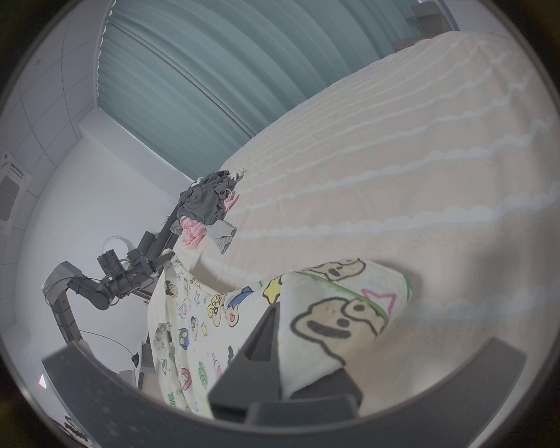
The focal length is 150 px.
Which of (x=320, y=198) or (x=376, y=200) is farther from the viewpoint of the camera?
(x=320, y=198)

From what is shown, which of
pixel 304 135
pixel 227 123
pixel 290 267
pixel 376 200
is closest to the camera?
pixel 376 200

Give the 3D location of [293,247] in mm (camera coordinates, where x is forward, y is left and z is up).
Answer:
(199, -19, -31)

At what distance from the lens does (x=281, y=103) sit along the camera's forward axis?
3.347 ft

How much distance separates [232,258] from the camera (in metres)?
0.29

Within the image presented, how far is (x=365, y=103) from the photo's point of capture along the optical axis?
0.890ft

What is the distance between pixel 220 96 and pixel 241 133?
0.42 meters

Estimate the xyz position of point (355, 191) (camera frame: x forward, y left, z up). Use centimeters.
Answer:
(17.6, -9.6, 4.1)

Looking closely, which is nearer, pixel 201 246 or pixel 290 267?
pixel 290 267

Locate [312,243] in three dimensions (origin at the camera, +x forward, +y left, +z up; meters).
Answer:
(0.182, -0.040, -0.023)

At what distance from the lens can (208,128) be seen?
1.37 meters

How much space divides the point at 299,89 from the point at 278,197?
1120 millimetres

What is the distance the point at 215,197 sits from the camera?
0.53 meters

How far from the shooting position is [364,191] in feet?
0.55

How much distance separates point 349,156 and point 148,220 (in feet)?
9.09

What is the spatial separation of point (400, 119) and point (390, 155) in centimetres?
9.4

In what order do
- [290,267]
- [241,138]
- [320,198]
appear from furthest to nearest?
[241,138], [320,198], [290,267]

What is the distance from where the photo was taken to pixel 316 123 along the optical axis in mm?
397

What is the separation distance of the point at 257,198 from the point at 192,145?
1.89 m

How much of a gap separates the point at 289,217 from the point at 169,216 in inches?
100.34

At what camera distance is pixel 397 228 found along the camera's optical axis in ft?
0.39

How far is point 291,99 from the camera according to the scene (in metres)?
0.97
